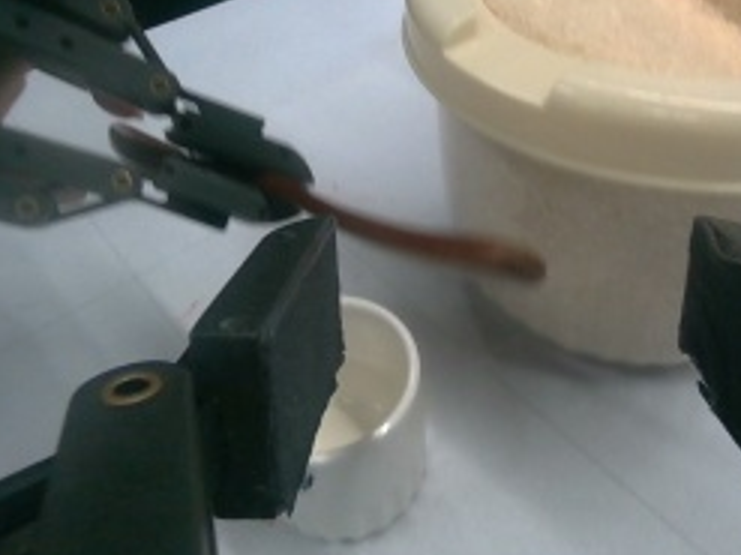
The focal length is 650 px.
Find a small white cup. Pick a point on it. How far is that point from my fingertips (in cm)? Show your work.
Where the fingertips would meet: pixel (506, 265), depth ≈ 11.2 cm
Small white cup: pixel (364, 472), depth ≈ 20.3 cm
Forward = object depth - fingertip depth = 20.3 - 11.2 = 9.1 cm
Right of the fingertips ≈ -3.7 cm
Down from the fingertips ≈ 7.0 cm
Straight-line distance = √(forward² + right² + down²) = √(9.1² + (-3.7)² + 7.0²) = 12.1 cm
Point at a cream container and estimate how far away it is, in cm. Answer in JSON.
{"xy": [727, 100], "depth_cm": 17.3}
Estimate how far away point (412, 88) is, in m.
0.455
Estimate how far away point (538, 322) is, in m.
0.274
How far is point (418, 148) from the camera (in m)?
0.408
